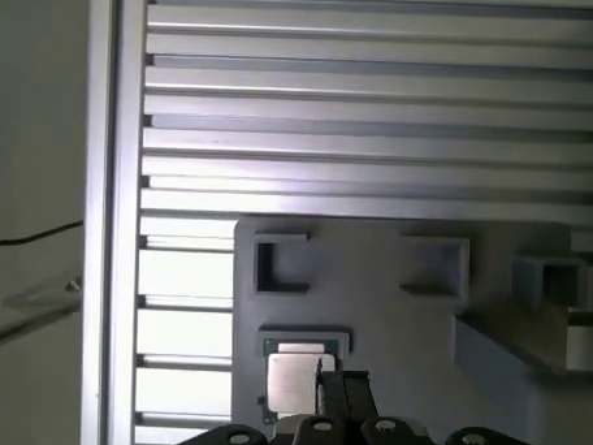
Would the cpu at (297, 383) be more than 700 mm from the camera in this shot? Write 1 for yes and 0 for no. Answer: 0
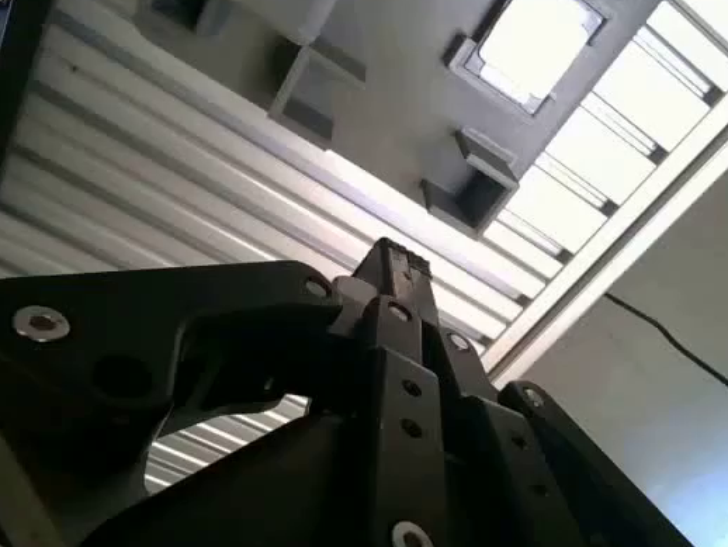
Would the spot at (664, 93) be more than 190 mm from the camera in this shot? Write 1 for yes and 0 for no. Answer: 1
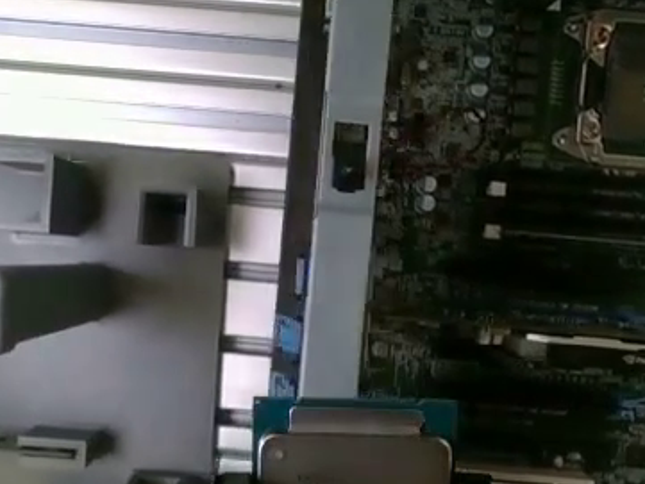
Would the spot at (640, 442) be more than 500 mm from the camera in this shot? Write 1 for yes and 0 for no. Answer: 0
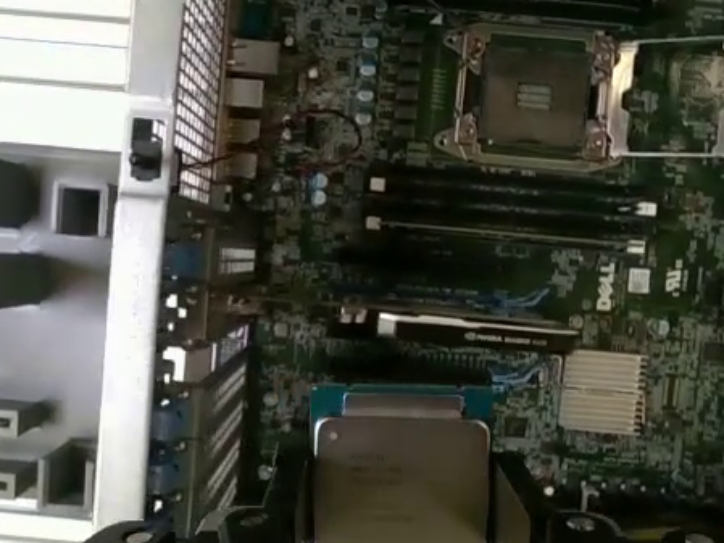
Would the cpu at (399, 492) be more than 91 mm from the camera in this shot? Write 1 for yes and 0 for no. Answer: 1
